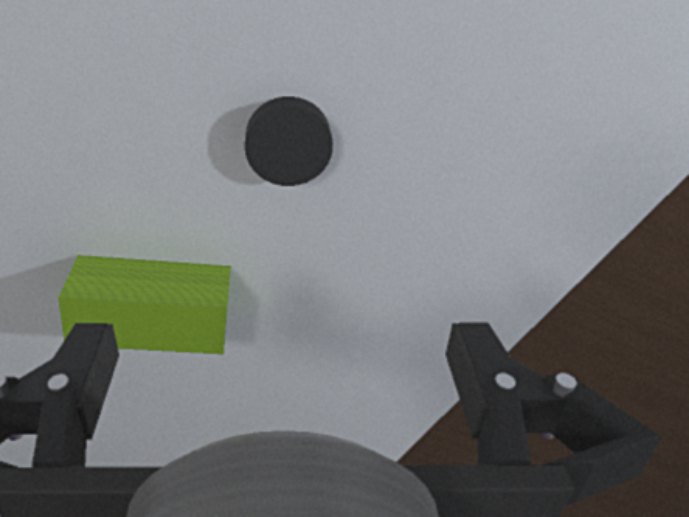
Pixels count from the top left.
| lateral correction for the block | 2.8 inches left |
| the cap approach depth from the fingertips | 5.1 inches |
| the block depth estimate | 11.6 inches |
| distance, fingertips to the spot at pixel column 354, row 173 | 5.9 inches |
